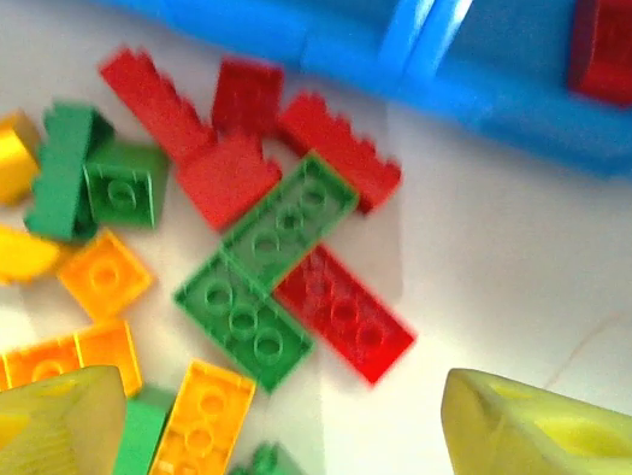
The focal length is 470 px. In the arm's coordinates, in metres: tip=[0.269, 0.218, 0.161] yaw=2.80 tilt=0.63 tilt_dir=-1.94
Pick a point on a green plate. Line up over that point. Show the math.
Green plate: at (247, 312)
Where the gripper would land: (279, 338)
Offset right in the image ≈ -0.015 m
Offset up in the image ≈ 0.012 m
Image right, in the arm's axes = (cos(yaw), sin(yaw)) = (cos(2.80), sin(2.80)) = (-0.942, 0.335)
Image up, in the arm's axes = (-sin(yaw), cos(yaw)) = (-0.335, -0.942)
Move = offset right * image right + offset up * image up = -0.015 * (-0.942, 0.335) + 0.012 * (-0.335, -0.942) = (0.010, -0.016) m
Target = tip + move = (0.269, 0.218) + (0.010, -0.016) = (0.279, 0.202) m
Length of the move = sqrt(0.010^2 + (-0.016)^2) = 0.019 m
Already lined up (within 0.02 m)? 0.019 < 0.02, so yes
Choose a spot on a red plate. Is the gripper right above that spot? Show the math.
Red plate: at (344, 312)
Where the gripper would land: (279, 338)
Offset right in the image ≈ 0.031 m
Offset up in the image ≈ 0.012 m
Image right, in the arm's axes = (cos(yaw), sin(yaw)) = (cos(2.80), sin(2.80)) = (-0.942, 0.335)
Image up, in the arm's axes = (-sin(yaw), cos(yaw)) = (-0.335, -0.942)
Move = offset right * image right + offset up * image up = 0.031 * (-0.942, 0.335) + 0.012 * (-0.335, -0.942) = (-0.033, -0.001) m
Target = tip + move = (0.269, 0.218) + (-0.033, -0.001) = (0.236, 0.217) m
Length of the move = sqrt((-0.033)^2 + (-0.001)^2) = 0.033 m
Lined up (within 0.02 m)? 0.033 >= 0.02, so no
